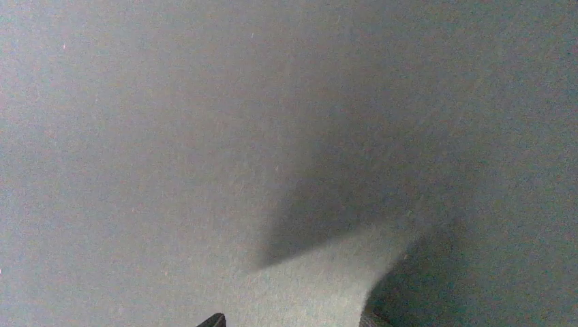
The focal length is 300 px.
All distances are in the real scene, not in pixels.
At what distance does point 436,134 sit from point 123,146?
158 millimetres

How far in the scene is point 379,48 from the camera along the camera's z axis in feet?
0.344

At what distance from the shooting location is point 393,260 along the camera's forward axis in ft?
0.344

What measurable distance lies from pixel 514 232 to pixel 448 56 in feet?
0.194

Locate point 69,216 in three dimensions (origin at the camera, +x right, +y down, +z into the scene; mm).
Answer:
(-141, 34, 191)

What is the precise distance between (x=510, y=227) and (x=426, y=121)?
0.135 ft

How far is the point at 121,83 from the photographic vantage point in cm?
16.5

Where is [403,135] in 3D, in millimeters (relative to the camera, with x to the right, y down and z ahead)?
(41, -10, 102)

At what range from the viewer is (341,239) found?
11.3 cm

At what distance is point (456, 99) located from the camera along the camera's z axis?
0.095m

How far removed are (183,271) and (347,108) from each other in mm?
113

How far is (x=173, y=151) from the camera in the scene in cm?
14.9

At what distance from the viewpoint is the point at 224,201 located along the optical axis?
0.136 meters

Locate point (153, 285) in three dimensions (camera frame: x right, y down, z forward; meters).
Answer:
(-0.072, 0.066, 0.159)

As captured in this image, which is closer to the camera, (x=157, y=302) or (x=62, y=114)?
(x=157, y=302)

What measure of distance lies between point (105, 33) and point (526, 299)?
229 millimetres

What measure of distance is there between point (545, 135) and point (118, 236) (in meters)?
0.199

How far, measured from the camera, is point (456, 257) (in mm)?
96

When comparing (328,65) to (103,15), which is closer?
(328,65)

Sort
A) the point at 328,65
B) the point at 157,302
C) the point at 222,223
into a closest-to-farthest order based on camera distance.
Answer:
the point at 328,65
the point at 222,223
the point at 157,302

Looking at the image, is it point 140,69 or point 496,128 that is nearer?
point 496,128

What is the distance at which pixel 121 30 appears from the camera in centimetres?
16.5

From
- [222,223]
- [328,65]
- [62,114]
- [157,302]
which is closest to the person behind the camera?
[328,65]
